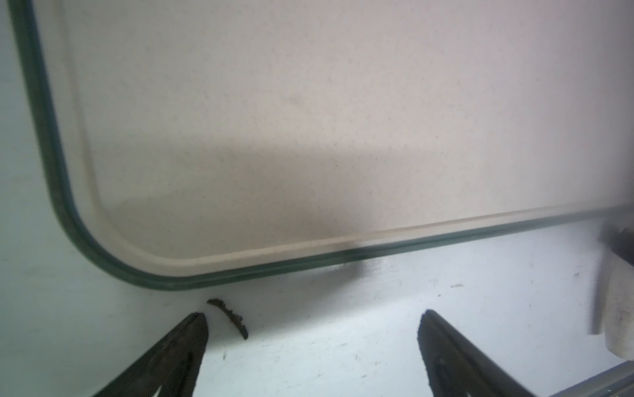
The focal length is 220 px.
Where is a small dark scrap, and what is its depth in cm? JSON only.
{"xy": [236, 319], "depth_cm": 10.0}
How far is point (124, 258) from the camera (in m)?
0.084
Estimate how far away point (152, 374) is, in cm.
6.4
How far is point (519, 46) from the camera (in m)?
0.118
